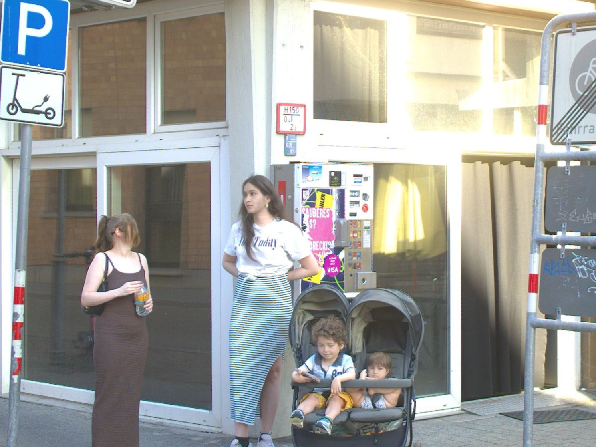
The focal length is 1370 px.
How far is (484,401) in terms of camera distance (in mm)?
10490

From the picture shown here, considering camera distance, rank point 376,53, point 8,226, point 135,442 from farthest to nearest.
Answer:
point 376,53, point 8,226, point 135,442

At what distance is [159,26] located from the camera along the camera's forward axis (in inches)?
394

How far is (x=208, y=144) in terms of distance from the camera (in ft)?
31.5

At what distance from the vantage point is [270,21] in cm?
893

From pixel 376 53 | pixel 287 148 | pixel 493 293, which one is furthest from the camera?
pixel 376 53

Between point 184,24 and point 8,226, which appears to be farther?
point 8,226

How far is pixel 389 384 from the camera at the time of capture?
7.64m

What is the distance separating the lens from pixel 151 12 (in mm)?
10094

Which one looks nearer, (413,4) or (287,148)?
(287,148)

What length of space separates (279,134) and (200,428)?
7.13ft

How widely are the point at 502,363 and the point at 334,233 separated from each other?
8.29ft

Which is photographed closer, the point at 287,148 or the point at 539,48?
the point at 287,148

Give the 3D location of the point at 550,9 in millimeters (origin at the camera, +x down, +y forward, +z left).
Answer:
(-1628, 10430, -1932)

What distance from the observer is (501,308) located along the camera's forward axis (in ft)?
35.6

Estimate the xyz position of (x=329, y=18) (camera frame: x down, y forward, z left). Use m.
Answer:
(-1.40, 9.38, -0.22)

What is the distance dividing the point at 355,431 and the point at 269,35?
2831 millimetres

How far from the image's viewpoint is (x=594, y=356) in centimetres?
1129

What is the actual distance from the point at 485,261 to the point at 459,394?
1.16 m

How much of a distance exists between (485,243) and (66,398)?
11.6ft

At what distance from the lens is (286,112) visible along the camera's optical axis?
8.96 meters

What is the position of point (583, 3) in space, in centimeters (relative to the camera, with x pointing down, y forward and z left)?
(-171, 1065, -223)

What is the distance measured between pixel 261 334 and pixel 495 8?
130 inches
